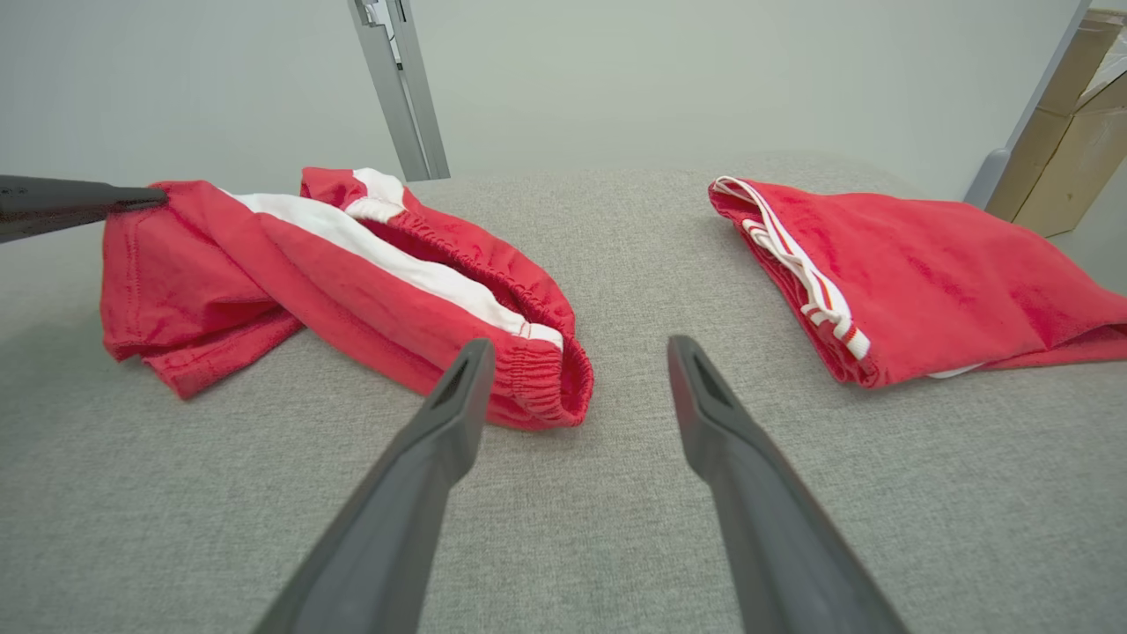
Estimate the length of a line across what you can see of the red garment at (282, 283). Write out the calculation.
True span ≈ 25.9 cm
Opposite edges: (104, 268), (572, 310)
Span in the image = √((572 - 104)² + (310 - 268)²) = 470 px
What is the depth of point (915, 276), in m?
0.234
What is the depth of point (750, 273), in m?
0.269
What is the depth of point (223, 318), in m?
0.230
